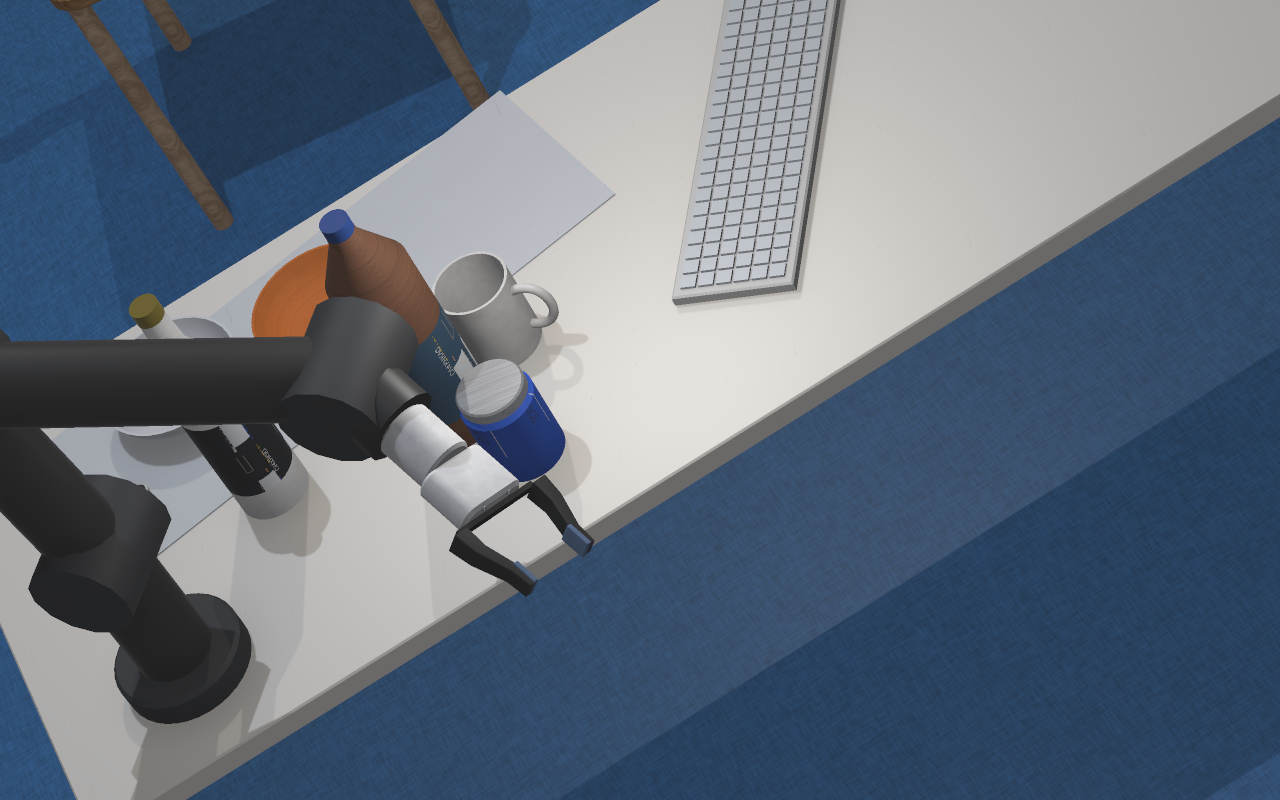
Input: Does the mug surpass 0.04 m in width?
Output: yep
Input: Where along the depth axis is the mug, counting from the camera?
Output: 3.85 m
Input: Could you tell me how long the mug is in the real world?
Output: 0.12 m
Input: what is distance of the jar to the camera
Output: 3.74 m
